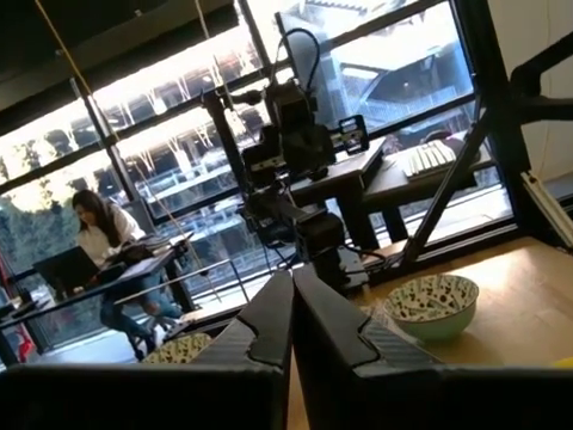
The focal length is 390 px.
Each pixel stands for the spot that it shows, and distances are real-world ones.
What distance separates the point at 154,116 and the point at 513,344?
312.6 cm

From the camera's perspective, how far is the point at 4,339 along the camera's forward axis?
2.54m

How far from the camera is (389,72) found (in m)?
3.12

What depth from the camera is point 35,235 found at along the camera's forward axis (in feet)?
10.68

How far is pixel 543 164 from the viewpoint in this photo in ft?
9.86

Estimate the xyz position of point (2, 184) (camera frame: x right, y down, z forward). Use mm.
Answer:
(-2473, -266, 3168)

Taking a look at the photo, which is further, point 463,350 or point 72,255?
point 72,255

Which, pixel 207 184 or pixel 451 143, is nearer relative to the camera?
pixel 451 143

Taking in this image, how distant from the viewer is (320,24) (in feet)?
9.96

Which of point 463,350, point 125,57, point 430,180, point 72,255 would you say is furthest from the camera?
point 125,57

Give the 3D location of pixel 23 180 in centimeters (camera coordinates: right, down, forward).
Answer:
(-228.7, -29.6, 317.2)

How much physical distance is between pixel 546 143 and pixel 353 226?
2.50m

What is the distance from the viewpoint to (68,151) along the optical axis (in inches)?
123.75

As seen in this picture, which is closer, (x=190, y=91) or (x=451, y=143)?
(x=451, y=143)

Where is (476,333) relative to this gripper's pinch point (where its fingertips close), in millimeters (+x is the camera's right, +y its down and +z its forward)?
(244, 134, 405)

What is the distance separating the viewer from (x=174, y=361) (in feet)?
1.86

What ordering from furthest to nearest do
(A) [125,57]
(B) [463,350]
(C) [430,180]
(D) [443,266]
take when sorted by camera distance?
(A) [125,57] > (C) [430,180] > (D) [443,266] > (B) [463,350]

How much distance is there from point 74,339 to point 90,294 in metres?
1.71

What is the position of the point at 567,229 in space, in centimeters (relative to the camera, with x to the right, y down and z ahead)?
(43.9, 2.4, 63.4)

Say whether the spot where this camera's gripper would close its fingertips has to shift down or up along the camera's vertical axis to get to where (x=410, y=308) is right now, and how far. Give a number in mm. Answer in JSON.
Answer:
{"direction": "down", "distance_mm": 118}

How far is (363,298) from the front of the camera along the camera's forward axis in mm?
717

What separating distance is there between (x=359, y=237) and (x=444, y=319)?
0.72 m

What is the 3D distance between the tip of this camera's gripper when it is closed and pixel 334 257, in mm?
650

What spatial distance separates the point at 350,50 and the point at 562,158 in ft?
5.78

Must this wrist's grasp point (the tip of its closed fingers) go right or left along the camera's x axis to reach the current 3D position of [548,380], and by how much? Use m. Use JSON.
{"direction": "right", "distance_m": 0.021}

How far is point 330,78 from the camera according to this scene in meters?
3.12

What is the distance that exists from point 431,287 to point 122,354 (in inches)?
116.26
